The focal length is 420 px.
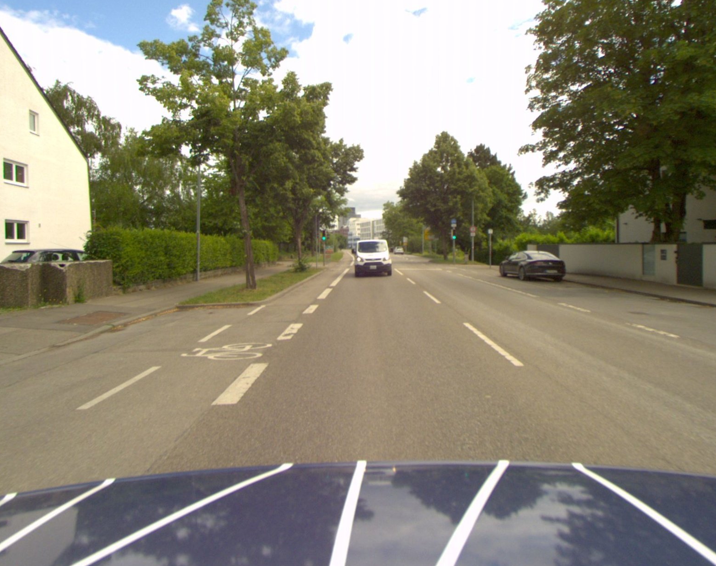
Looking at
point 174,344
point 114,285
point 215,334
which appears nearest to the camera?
point 174,344

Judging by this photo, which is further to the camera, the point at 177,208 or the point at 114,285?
the point at 177,208

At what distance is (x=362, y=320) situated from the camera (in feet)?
31.9

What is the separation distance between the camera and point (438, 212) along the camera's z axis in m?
43.4

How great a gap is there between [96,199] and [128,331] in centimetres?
2634

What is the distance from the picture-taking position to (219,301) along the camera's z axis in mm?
13212

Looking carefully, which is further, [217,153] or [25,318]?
[217,153]

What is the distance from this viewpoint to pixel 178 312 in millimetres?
11946

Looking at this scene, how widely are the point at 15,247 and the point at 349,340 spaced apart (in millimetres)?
19895

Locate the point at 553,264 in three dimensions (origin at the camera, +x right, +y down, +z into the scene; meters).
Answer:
(8.76, -0.86, 18.69)

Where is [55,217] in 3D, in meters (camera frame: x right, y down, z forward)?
(-16.24, -3.53, 22.47)

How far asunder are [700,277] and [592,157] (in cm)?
707

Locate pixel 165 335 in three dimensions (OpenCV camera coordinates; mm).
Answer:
(-3970, 1051, 8828)

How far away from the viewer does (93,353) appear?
24.6 ft

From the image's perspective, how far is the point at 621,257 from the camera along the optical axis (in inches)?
750

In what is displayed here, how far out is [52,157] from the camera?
2207 cm

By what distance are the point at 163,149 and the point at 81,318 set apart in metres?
5.99

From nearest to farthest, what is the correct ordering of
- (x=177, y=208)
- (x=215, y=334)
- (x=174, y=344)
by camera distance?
(x=174, y=344), (x=215, y=334), (x=177, y=208)

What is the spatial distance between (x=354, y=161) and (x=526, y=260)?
1324 centimetres

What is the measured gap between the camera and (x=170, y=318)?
11.1 metres

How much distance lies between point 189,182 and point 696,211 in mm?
35203

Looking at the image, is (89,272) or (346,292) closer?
(89,272)

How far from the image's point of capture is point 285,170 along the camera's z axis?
17.7 metres
